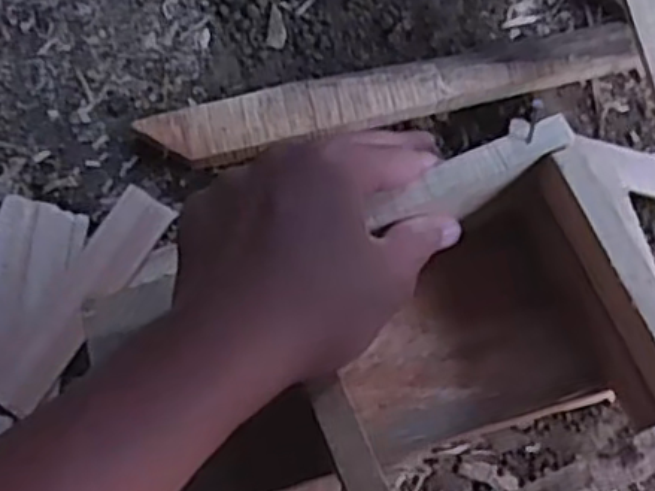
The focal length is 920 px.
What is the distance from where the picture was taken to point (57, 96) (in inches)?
23.93

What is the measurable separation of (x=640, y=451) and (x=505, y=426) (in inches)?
7.29

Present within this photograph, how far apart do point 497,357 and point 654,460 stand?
100mm

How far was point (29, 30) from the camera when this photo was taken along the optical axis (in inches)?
24.70

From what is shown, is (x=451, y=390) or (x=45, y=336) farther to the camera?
(x=45, y=336)

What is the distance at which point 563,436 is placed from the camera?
53.1 centimetres

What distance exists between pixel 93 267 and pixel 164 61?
14.6 cm

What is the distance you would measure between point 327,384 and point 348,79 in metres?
0.27

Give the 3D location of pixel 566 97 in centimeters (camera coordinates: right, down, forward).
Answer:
(15.7, -9.7, 59.9)

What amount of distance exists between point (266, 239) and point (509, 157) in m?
0.12

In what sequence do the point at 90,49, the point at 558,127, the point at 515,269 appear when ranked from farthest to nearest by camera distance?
the point at 90,49 → the point at 515,269 → the point at 558,127

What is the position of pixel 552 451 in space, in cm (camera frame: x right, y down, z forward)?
(13.0, 11.9, 52.7)

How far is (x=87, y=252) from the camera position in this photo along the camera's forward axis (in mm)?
564

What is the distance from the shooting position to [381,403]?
42.3 cm

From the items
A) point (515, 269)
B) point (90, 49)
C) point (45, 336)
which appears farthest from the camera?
point (90, 49)

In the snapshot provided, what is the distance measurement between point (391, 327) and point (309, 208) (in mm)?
106

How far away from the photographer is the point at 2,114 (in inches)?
23.87

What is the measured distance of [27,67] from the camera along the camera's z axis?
61.8 centimetres

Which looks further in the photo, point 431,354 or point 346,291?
point 431,354

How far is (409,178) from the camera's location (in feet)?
1.27

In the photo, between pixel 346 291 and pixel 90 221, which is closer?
pixel 346 291

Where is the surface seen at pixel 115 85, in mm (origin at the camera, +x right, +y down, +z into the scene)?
(-137, -104, 605)

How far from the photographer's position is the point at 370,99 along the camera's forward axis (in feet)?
1.87
